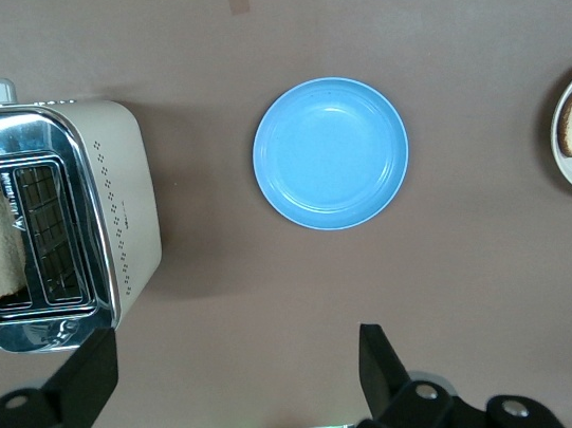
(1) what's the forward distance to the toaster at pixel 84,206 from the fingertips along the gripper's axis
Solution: Approximately 0.221 m.
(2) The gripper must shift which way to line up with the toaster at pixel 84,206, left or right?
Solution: Confirmed: left.
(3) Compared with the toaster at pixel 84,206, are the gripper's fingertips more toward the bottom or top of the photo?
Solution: The gripper's fingertips are closer to the bottom edge than the toaster at pixel 84,206.
